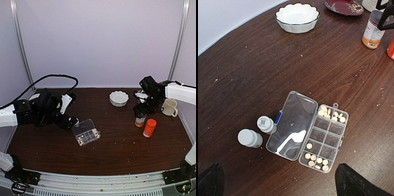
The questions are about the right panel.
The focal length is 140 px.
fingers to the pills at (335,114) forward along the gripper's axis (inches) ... 6.8
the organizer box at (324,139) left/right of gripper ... right
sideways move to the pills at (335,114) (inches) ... 4.5 to the right
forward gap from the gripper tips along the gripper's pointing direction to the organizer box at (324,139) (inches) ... 5.5
